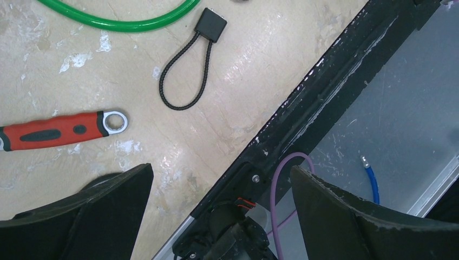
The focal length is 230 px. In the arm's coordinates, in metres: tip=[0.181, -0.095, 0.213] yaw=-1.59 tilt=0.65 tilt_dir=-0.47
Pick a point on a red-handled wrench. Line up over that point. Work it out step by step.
Red-handled wrench: at (63, 130)
Spot straight below the gripper: (181, 112)
Error right in the picture ≈ -0.144 m
Error up in the picture ≈ -0.011 m
Picture right, in the arm's axes = (cos(yaw), sin(yaw)) = (cos(-1.59), sin(-1.59)) = (-0.019, -1.000)
Picture up, in the arm's axes = (-sin(yaw), cos(yaw)) = (1.000, -0.019)
Move = error right × picture right + error up × picture up = -0.144 × (-0.019, -1.000) + (-0.011) × (1.000, -0.019) = (-0.008, 0.144) m
Goal = tip + move = (0.181, -0.095) + (-0.008, 0.144) = (0.173, 0.049) m
Length of the move = √((-0.008)² + 0.144²) = 0.144 m
Lined up already (within 0.02 m)? 0.144 ≥ 0.02, so no
